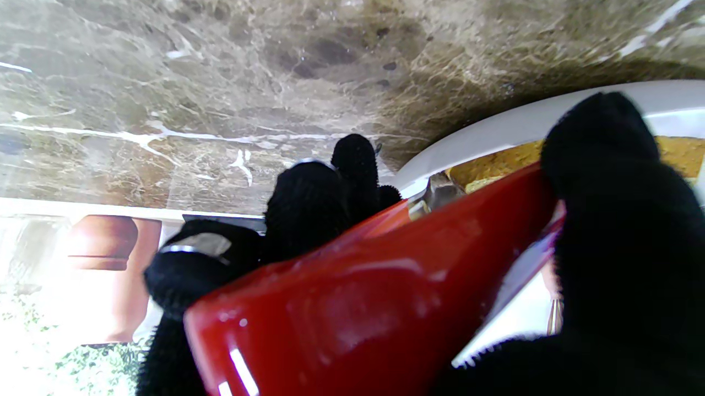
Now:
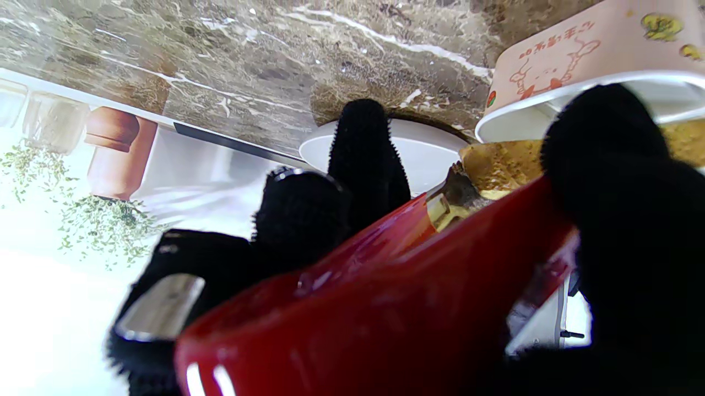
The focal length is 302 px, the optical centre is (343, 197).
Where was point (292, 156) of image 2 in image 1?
hidden
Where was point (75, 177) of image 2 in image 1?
[53, 324]
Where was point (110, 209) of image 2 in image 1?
[106, 361]
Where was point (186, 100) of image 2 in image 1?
[184, 174]
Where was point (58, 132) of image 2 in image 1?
[28, 264]
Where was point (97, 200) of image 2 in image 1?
[86, 351]
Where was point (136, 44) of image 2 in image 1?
[50, 69]
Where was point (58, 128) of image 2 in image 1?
[29, 259]
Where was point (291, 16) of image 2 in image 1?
out of view
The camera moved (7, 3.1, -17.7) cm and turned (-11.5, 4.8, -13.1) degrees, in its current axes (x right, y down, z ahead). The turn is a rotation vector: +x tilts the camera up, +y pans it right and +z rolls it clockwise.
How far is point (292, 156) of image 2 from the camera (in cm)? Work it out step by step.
In image 1: hidden, so can't triangulate
Depth by eye: about 60.9 cm
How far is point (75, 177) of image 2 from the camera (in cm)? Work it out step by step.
In image 1: (53, 324)
Lens distortion: small
Without the rotation = (53, 324) rotated by (11.5, -4.8, 13.1) degrees = (-2, 193)
Disparity in x = -2 - 75 = -77 px
Pixels from centre = -2 - 343 = -345 px
Depth = (focal length * move right - pixels from centre * move ahead) / disparity = (302 * 7 - (-345) * (-17.7)) / (-77) = (2114 - 6106.5) / (-77) = -3992.5 / (-77) = 51.9 cm
